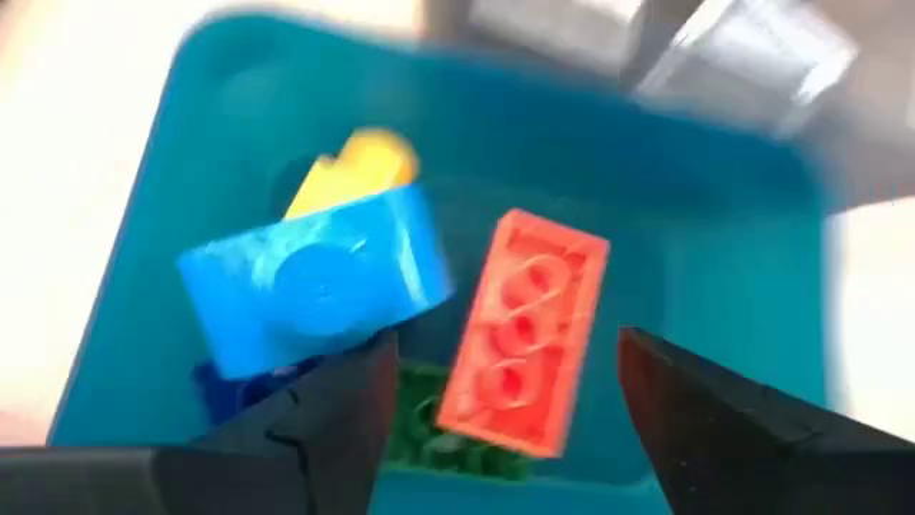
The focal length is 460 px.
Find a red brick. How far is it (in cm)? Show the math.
Pixel: (522, 344)
Edges: (495, 445), (563, 227)
Apparent size = sqrt((563 - 495)^2 + (445 - 227)^2) = 228 px
Physical size: about 6.5 cm
Depth = focal length * physical size / apparent size = 460 * 6.5 / 228 = 13.1 cm
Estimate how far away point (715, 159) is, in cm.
15.6
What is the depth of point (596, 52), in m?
0.18
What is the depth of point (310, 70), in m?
0.14
